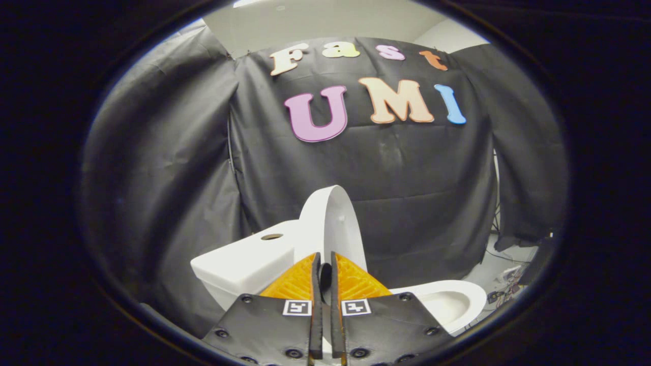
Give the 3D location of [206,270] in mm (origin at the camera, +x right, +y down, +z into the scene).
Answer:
(-150, 114, 137)

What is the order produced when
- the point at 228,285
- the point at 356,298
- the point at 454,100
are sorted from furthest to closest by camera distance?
the point at 454,100, the point at 228,285, the point at 356,298

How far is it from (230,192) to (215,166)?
0.444 feet

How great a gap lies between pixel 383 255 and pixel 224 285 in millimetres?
746

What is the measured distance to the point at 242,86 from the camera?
0.64 meters

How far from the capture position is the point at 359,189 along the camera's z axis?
2.278ft

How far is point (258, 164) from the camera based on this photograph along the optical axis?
68.7cm

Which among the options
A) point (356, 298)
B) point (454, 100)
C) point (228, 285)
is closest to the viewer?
point (356, 298)

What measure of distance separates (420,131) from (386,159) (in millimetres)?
233

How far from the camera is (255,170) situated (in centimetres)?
67.9

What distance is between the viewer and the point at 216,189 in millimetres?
504

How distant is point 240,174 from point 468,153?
1.10m

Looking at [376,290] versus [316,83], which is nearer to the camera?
[376,290]

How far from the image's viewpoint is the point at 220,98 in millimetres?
539

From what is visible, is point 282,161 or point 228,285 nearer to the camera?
point 228,285

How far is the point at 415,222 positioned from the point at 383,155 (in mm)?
385

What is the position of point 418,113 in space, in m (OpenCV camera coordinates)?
(0.409, -0.400, 0.610)

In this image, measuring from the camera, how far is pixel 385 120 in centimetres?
62.2

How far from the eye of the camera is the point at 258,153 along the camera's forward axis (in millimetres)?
689

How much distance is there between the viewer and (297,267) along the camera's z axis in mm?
111

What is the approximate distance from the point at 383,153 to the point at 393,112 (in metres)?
0.23

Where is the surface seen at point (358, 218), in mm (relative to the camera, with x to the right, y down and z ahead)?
(128, 144, 711)
